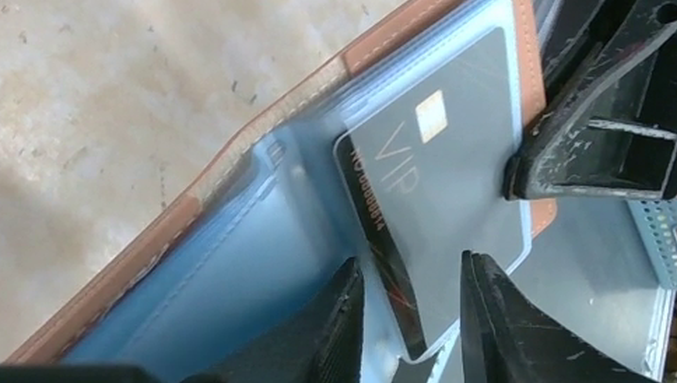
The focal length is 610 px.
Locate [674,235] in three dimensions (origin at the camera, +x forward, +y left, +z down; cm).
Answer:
(72.2, -43.0, 5.7)

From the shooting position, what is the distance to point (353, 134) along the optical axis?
0.124 meters

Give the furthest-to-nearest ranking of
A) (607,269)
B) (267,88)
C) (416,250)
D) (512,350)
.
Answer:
(607,269) > (267,88) > (416,250) > (512,350)

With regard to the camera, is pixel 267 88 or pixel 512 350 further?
pixel 267 88

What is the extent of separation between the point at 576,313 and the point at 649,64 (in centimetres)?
45.1

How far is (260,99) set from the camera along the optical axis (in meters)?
0.331

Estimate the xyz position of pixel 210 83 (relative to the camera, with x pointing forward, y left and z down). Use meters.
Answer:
(0.310, 0.062, -0.054)

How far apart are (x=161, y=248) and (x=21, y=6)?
0.610ft

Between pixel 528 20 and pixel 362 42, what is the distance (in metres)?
0.053

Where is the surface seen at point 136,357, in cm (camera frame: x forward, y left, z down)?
(10.5, 3.3, 2.7)

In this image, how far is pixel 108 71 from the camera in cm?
27.3

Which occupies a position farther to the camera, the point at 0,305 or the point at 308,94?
the point at 0,305

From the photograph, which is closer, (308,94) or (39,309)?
(308,94)

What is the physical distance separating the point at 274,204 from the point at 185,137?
0.189 metres

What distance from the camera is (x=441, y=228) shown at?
15.4cm

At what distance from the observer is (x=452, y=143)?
5.72 inches

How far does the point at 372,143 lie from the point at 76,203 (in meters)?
0.173

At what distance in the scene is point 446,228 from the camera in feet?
0.511

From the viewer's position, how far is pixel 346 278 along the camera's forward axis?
0.128 m

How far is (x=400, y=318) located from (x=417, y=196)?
34mm

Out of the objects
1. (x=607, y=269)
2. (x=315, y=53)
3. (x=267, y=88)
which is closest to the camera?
(x=267, y=88)

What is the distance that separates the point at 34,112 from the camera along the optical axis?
0.823 ft

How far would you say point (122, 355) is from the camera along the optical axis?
103 mm
